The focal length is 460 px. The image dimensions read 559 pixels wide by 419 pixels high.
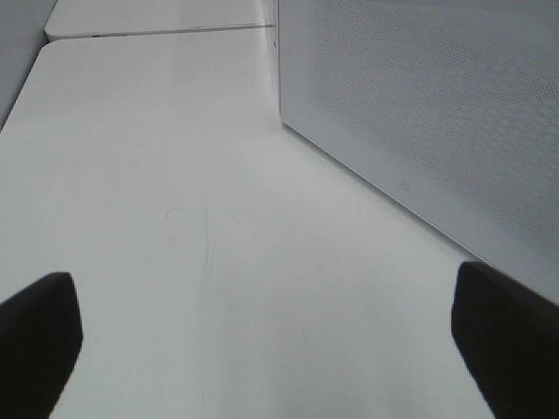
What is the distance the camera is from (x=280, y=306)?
15.55 inches

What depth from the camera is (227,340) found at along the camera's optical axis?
378mm

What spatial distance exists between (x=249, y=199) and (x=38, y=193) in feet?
0.73

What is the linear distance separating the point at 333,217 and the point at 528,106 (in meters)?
0.20

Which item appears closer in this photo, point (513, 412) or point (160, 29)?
point (513, 412)

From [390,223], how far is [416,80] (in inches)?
5.71

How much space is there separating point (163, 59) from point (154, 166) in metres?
0.21

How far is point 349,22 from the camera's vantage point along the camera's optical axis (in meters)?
0.37

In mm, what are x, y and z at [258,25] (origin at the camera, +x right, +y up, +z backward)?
(-31, 273, -679)

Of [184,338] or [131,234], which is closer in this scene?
[184,338]

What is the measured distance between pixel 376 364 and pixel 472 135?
18.6 centimetres

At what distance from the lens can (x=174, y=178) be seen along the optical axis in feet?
1.61

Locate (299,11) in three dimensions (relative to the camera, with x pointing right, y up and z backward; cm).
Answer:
(1.8, 17.8, -41.1)

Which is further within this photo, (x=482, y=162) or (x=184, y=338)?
(x=184, y=338)

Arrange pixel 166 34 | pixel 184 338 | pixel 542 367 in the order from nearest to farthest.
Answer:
pixel 542 367 → pixel 184 338 → pixel 166 34

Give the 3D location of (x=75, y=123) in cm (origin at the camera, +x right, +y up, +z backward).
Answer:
(-24.6, 10.4, -55.5)

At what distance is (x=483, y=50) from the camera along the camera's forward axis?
0.30 metres

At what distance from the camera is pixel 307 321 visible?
386mm

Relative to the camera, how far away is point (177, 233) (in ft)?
1.47

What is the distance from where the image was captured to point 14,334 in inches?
3.65

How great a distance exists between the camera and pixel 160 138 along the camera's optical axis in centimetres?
53.3

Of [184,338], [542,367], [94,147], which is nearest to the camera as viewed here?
[542,367]

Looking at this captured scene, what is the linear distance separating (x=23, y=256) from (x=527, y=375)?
0.45m
